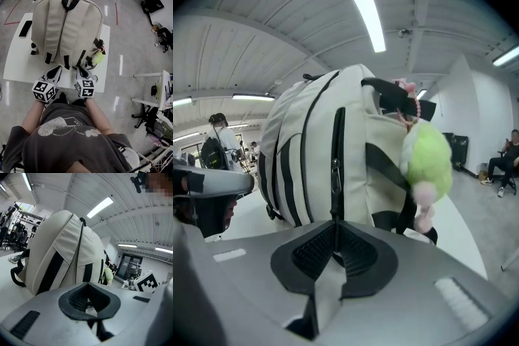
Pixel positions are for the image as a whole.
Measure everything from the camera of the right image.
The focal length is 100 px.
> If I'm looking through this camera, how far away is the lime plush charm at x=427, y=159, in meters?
0.078 meters
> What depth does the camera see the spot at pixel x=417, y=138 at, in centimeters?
8.6 centimeters
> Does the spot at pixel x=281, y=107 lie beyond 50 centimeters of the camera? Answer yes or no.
no
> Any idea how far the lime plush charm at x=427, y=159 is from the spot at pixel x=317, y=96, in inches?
7.4 inches
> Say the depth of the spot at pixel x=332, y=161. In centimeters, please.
11.3 centimeters
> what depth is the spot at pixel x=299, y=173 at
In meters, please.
0.122 meters
